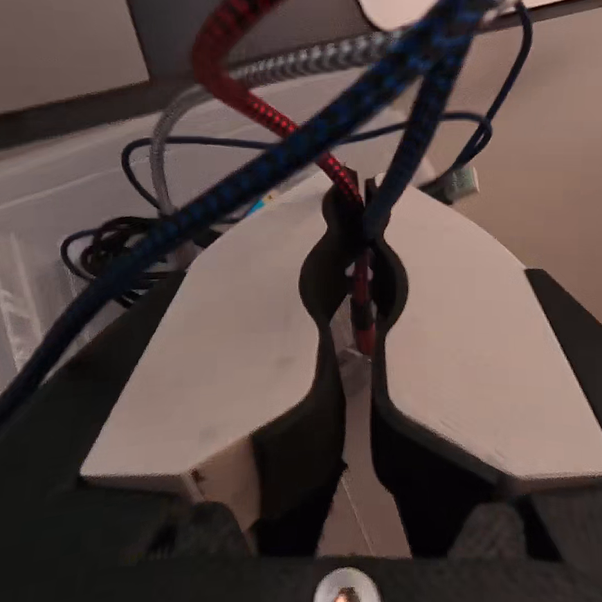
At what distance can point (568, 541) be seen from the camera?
60mm

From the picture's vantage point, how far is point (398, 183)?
0.091m

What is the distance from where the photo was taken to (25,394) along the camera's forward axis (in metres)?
0.113

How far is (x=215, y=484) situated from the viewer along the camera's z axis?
0.230ft

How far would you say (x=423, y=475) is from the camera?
72 mm

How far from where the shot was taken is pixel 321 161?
0.373 feet

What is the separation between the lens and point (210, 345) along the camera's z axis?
0.085 m

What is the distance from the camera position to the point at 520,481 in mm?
65

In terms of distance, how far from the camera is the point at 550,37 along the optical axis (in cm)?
40.4
